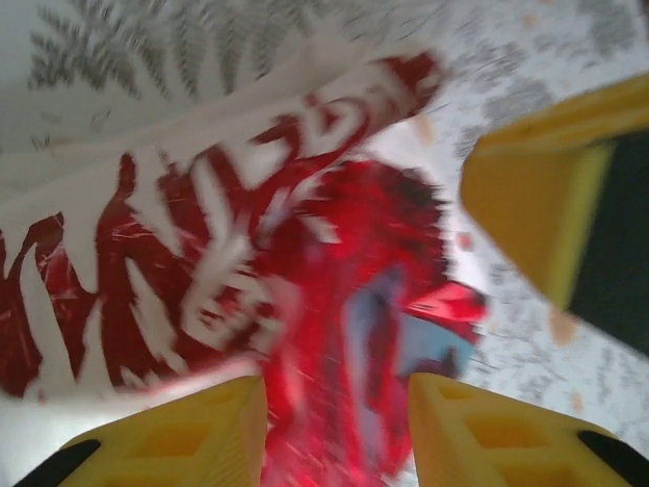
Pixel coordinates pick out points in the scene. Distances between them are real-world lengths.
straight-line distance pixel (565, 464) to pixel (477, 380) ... 0.229 meters.
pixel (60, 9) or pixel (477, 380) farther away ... Pixel (477, 380).
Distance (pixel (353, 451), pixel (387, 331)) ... 0.046 meters.
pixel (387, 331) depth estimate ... 0.161 meters.
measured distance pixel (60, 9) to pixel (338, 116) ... 0.124 meters.
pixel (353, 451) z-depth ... 0.150 meters.
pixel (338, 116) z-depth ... 0.156 meters.
